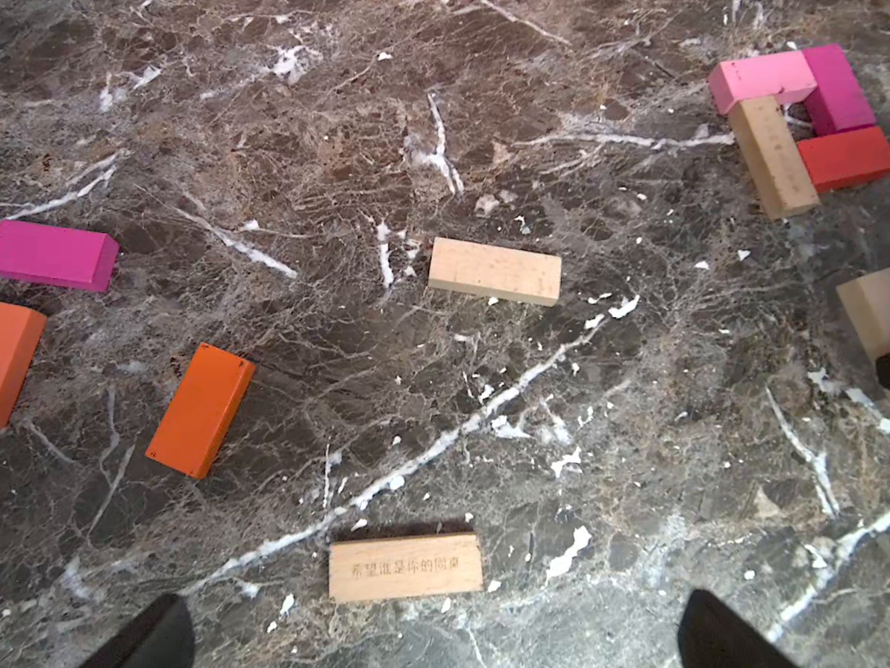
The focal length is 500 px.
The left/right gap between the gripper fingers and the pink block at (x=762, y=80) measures 219 mm to the right.
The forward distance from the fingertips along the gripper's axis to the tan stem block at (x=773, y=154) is 267 mm.
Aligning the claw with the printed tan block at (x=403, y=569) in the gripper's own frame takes 13 mm to the left and 119 mm down.
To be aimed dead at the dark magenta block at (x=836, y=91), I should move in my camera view up.
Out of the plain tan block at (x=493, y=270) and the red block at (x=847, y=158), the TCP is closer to the plain tan block.
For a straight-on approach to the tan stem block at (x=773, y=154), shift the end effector 217 mm to the right and 40 mm up.
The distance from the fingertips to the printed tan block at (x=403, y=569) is 161 mm.
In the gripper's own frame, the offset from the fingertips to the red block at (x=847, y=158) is 265 mm to the right, 38 mm up and 267 mm forward.
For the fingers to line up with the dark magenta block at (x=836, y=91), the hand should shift 269 mm to the right.
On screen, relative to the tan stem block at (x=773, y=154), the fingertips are lower.
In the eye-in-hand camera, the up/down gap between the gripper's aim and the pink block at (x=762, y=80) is 79 mm up.
